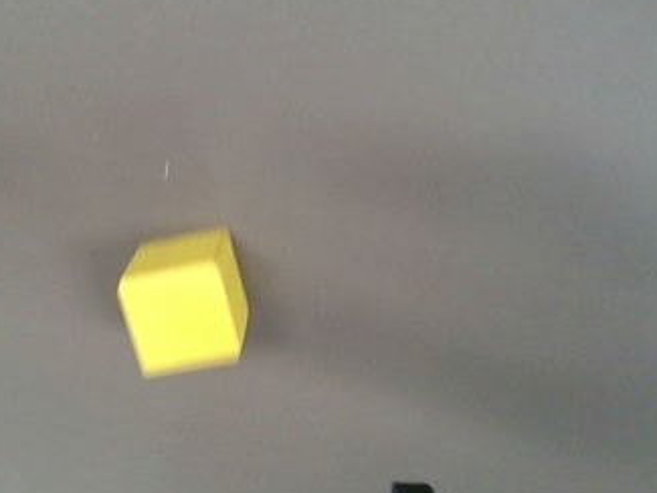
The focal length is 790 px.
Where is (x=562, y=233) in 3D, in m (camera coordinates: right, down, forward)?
(0.115, -0.007, 0.407)

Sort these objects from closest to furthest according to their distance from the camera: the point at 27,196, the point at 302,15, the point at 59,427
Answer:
1. the point at 302,15
2. the point at 27,196
3. the point at 59,427

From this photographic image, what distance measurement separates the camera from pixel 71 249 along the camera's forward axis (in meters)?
0.41

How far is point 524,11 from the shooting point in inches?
14.52

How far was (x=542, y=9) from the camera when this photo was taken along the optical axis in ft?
1.21

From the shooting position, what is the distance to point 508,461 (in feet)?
1.49

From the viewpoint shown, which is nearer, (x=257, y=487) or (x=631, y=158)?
(x=631, y=158)

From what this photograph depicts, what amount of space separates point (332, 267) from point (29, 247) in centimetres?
16.2

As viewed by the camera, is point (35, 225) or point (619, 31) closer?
point (619, 31)

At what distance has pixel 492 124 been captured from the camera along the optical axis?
1.270 ft

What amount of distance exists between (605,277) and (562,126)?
83mm

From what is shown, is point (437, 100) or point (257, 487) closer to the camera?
point (437, 100)

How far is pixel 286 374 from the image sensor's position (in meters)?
0.43

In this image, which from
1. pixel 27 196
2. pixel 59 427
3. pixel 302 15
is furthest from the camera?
pixel 59 427

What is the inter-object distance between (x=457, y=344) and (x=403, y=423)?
0.06 metres

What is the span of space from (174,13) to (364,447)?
0.843ft

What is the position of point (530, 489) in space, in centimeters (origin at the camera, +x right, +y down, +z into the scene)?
(11.1, 13.6, 46.0)

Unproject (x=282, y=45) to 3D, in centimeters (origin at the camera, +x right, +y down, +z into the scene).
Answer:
(-2.3, -9.6, 37.1)

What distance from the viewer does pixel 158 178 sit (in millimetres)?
392

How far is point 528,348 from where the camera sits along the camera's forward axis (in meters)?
0.43

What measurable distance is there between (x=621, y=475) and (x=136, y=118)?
0.33 metres

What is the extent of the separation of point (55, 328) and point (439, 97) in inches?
9.37

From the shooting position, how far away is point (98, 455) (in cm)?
45.0
